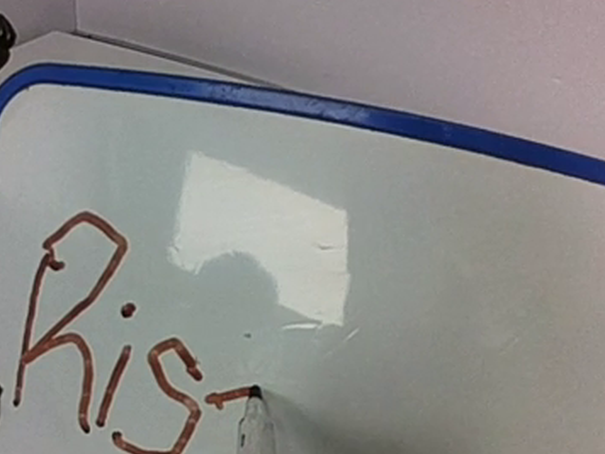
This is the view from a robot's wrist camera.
Depth ordering question: the spot at 410,36 in front of the spot at 33,361 relative to the camera? Answer: no
Which is nearest the camera out of the spot at 468,233 and the spot at 537,29? Answer: spot at 468,233
The spot at 447,334 is it farther from camera than the spot at 56,21? Answer: no
8 centimetres: is the spot at 418,261 farther than that from the camera? Answer: yes
Estimate the true distance between the spot at 468,233 and the spot at 410,36. (in centimetres) Digits only. Answer: 47.7
How far do you reckon the spot at 56,21 is from the spot at 33,361 (centimetres)? Digits only. Answer: 74.1
